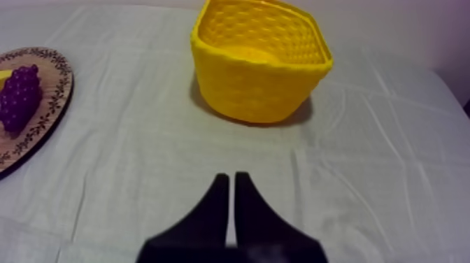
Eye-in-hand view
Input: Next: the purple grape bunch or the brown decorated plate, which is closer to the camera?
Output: The purple grape bunch is nearer.
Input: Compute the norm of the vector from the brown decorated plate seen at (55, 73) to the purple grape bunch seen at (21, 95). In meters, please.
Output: Looks like 0.094 m.
